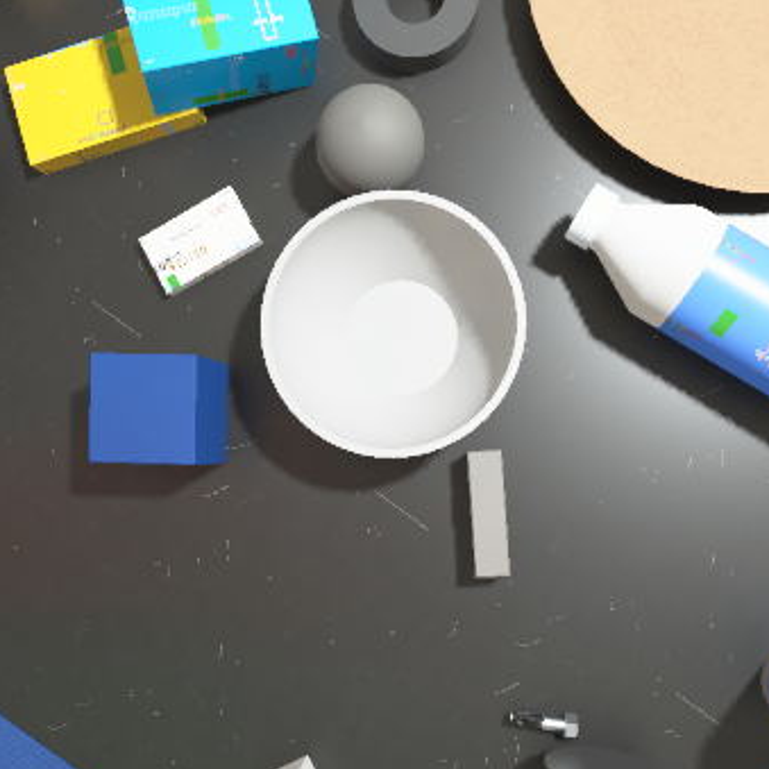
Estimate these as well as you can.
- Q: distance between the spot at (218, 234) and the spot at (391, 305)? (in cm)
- 10.3 centimeters
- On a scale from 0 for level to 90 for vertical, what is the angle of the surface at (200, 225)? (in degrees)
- 0°
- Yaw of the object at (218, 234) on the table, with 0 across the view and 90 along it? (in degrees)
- 28°
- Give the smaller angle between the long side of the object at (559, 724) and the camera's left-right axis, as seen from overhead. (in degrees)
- 7°
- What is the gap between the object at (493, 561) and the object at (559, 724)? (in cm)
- 7.6 centimeters
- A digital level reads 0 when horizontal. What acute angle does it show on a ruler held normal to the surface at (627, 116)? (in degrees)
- 63°
